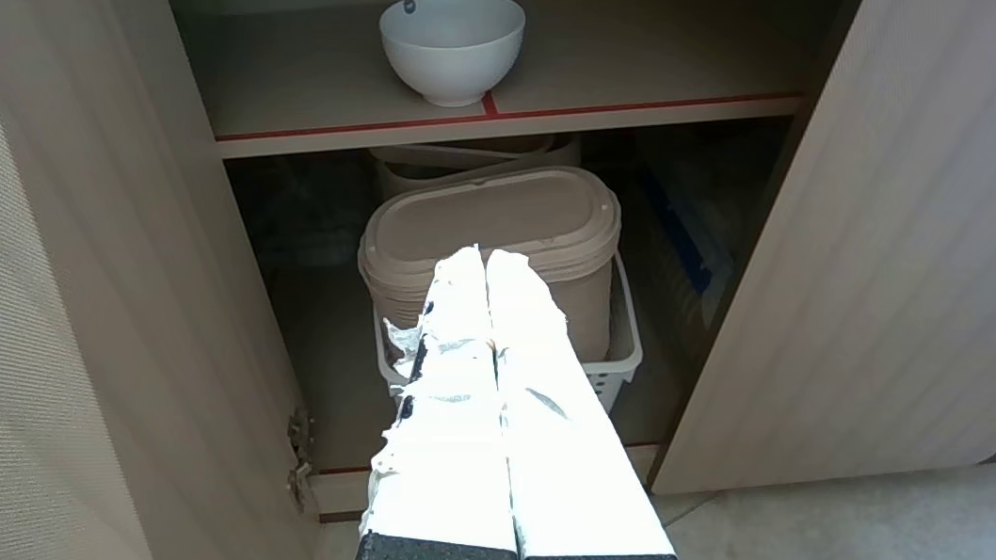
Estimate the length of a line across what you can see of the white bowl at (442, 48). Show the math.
Real span ≈ 10.4 cm
Opposite edges: (384, 48), (519, 48)
Apparent span = 519 - 384 = 135 px
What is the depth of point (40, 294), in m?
0.257
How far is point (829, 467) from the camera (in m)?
0.706
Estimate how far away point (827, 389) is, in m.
0.590
